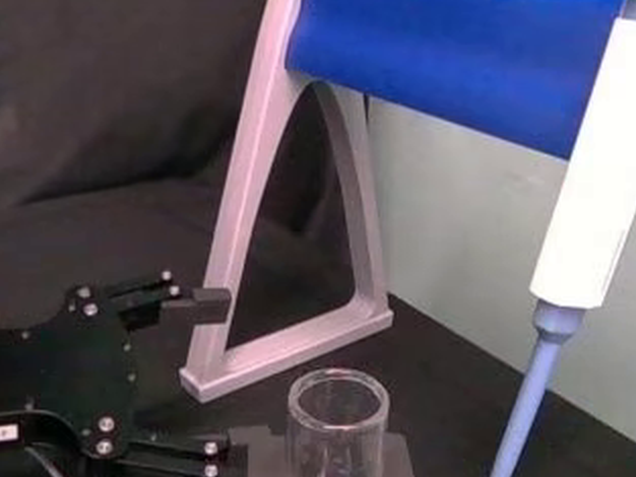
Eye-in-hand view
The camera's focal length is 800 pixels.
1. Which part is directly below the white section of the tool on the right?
A bluish-purple tip
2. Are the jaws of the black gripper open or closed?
Open
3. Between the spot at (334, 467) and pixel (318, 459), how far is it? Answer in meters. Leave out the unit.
0.003
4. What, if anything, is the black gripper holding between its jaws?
The gripper isn't holding anything between its jaws.
